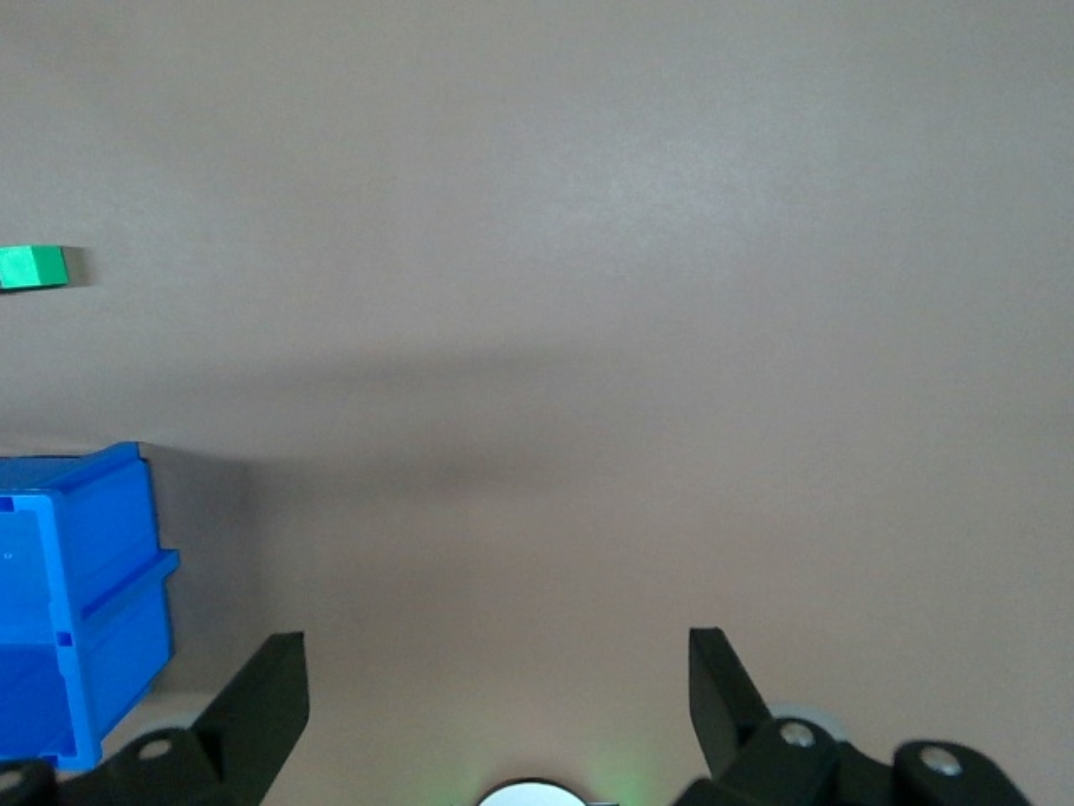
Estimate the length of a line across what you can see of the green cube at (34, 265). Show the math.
True span ≈ 3.7 cm
Edges: (34, 245), (34, 287)
Apparent span = 287 − 245 = 42 px
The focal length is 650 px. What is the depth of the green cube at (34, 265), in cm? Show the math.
Depth = focal length × true span / apparent span = 650 × 3.7 / 42 = 57.3 cm
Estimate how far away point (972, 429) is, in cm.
60.4
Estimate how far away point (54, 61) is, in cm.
56.7
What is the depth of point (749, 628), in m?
0.655
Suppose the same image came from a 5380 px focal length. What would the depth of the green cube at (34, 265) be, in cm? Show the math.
Depth = focal length × true span / apparent span = 5380 × 3.7 / 42 = 474.0 cm
